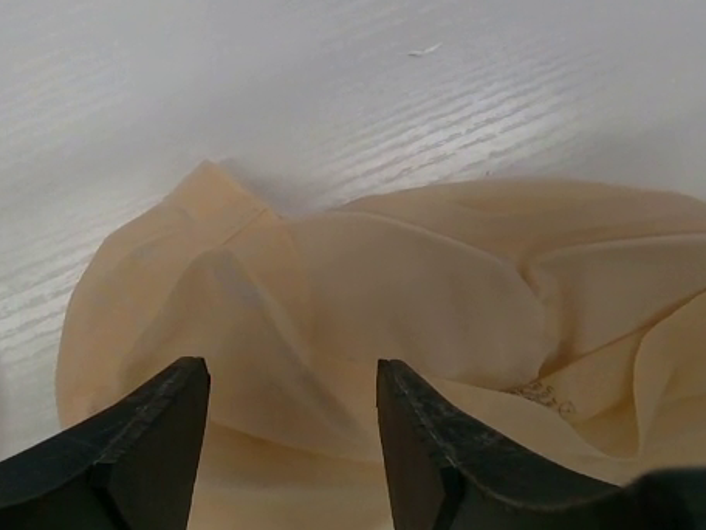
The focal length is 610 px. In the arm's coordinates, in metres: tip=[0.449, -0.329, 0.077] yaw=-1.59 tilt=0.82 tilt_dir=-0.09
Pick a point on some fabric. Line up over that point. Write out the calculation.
Fabric: pixel (616, 326)
Where the gripper would land: (286, 344)
Offset right in the picture ≈ 0.104 m
Offset up in the picture ≈ 0.005 m
Picture right, in the arm's axes = (cos(yaw), sin(yaw)) = (cos(-1.59), sin(-1.59)) = (-0.019, -1.000)
Picture up, in the arm's axes = (-sin(yaw), cos(yaw)) = (1.000, -0.019)
Move = offset right × picture right + offset up × picture up = 0.104 × (-0.019, -1.000) + 0.005 × (1.000, -0.019) = (0.003, -0.104) m
New position = tip + move = (0.449, -0.329) + (0.003, -0.104) = (0.452, -0.433) m
Length of the move = √(0.003² + (-0.104)²) = 0.104 m
Lined up before moving (within 0.02 m)? 0.104 ≥ 0.02, so no
